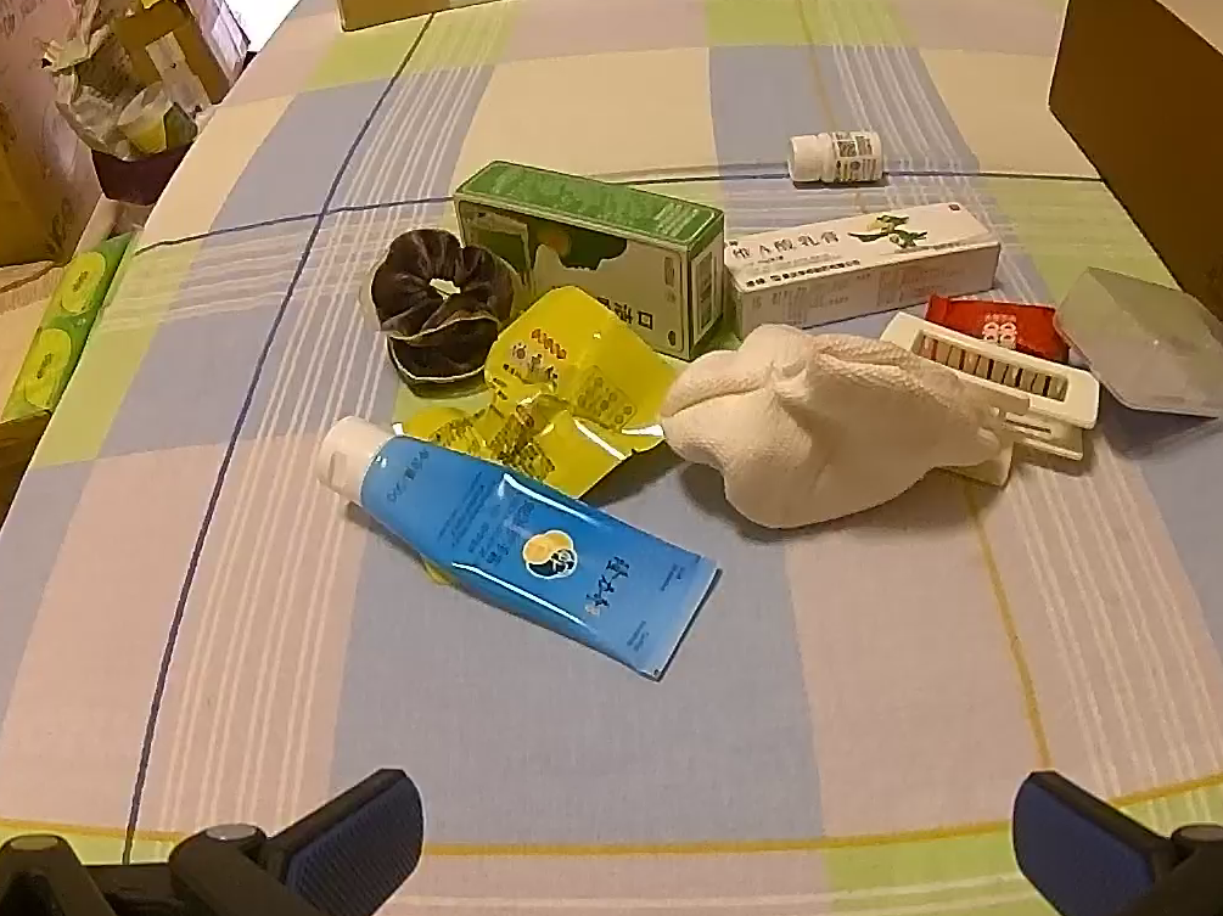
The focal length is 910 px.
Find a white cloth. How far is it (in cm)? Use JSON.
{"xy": [829, 428], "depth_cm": 27.2}
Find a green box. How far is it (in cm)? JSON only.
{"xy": [598, 247], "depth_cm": 33.4}
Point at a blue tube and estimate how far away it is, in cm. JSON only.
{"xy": [532, 544], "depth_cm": 28.7}
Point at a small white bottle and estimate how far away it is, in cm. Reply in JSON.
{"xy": [839, 155], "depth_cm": 42.7}
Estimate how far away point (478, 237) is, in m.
0.358
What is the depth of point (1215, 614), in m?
0.287
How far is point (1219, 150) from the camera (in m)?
0.338
